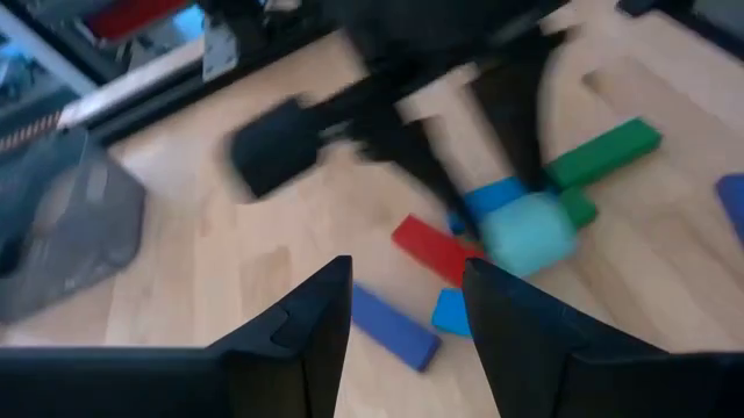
Does the green block @ (621, 145) appear somewhere other than right of the photo's centre? Return JSON. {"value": "no"}
If the photo is rotated 90 degrees clockwise, which ends up farther right: the green block @ (621, 145) or the small teal block @ (528, 231)? Return JSON. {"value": "the green block"}
If the blue block @ (403, 337) and the green block @ (621, 145) are sorted by x with reverse=True, which ends up last, the green block @ (621, 145) or the blue block @ (403, 337)? Return JSON. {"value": "the blue block"}
Which of the green block @ (621, 145) or the red block @ (433, 247) has the larger y coordinate if y increases upward in the image? Return JSON. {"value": "the green block"}
If a depth cutoff kept only the closer of the small teal block @ (528, 231) and the blue block @ (403, 337), would the small teal block @ (528, 231) be kept? Return JSON. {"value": "yes"}
Panning a tight window horizontally from the small teal block @ (528, 231) toward the blue block @ (403, 337): is that a pan to the right or left? Return JSON. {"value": "left"}
